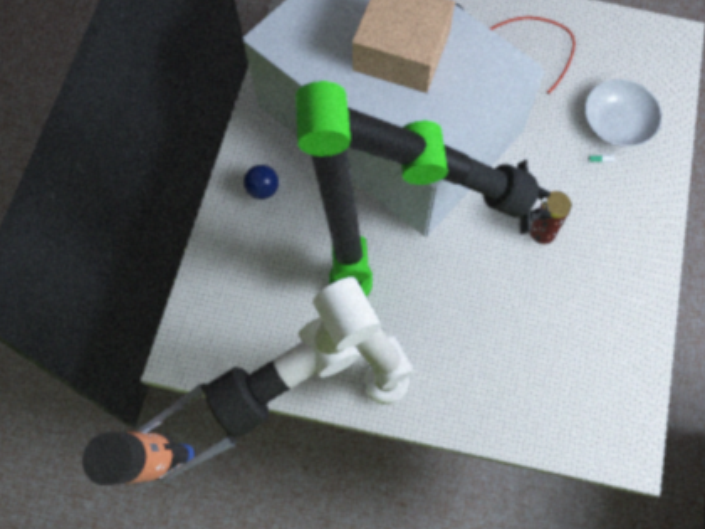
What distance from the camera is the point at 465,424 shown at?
1.432m

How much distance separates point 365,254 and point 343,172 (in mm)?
341

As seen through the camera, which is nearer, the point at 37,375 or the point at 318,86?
the point at 318,86

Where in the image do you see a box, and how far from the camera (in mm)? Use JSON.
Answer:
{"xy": [402, 36], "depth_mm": 1365}

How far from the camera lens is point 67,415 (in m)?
2.091

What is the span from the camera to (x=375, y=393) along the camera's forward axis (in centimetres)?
141.8

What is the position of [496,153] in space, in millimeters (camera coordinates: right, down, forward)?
(275, -213, 1565)

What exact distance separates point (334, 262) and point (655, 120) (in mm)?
735

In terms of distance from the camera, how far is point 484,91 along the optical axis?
1.425 metres

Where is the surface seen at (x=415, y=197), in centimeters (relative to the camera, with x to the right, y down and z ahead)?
(11.1, -11.8, 144.7)

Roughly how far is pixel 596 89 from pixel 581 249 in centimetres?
34.0

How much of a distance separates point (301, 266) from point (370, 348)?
0.492 metres

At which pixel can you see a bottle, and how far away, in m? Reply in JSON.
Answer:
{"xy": [131, 457], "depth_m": 0.976}

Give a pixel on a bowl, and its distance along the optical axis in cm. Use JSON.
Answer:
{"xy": [623, 113], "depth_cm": 164.8}

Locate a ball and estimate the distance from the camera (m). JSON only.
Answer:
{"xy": [261, 182], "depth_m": 1.534}

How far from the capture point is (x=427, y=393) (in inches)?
57.16

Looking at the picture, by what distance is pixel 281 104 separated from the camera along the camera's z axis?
157.0 centimetres

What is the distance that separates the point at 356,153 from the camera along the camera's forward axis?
148.7cm

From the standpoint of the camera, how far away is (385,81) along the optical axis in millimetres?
1433
